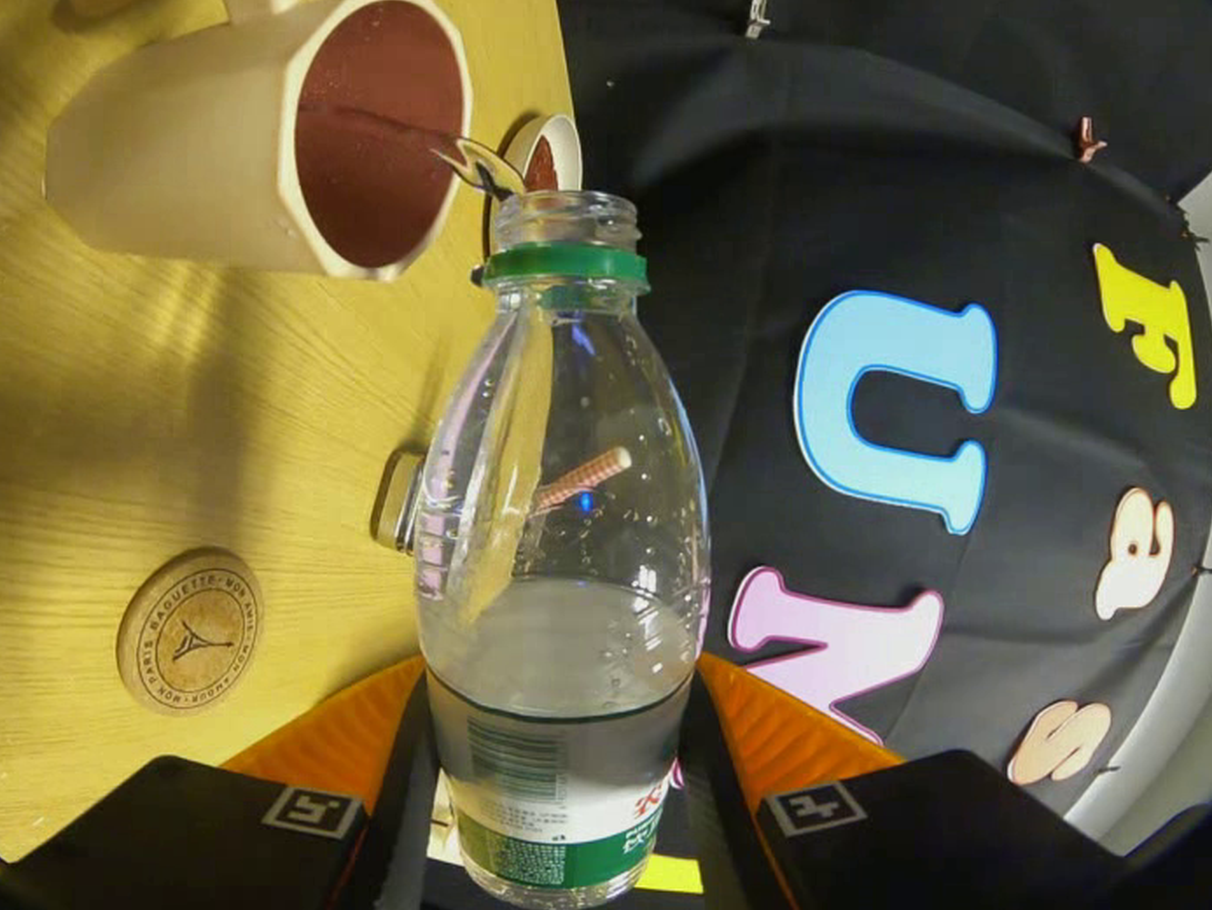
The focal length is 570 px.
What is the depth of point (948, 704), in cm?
56.8
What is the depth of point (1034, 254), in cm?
69.2
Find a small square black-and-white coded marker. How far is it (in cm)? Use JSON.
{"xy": [313, 812], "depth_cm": 6.0}
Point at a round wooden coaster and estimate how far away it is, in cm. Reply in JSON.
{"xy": [189, 634], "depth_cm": 23.2}
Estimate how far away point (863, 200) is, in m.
0.747
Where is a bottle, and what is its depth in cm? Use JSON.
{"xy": [562, 485], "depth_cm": 9.6}
